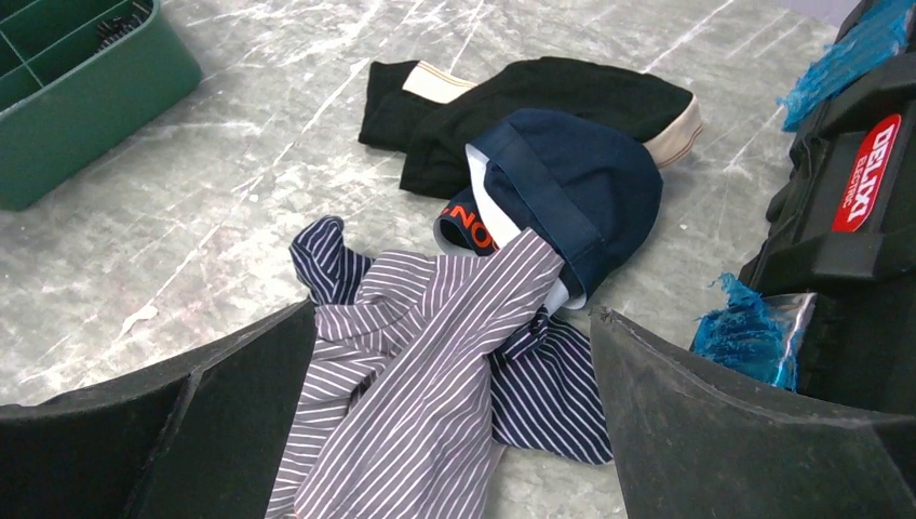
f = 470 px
Question: Looking at this image, which object is closer to the gripper's fingertips: the black garment located at (628,100) or the green plastic compartment tray located at (81,94)?
Answer: black garment

Question: Pretend the robot grabs the navy striped garment located at (548,415) and brings it to the green plastic compartment tray located at (81,94). Does the gripper carry it left or right in the frame?
Answer: left

Question: In the image, to move the navy striped garment located at (548,415) to the black garment located at (628,100), is the direction down or up?
Answer: up

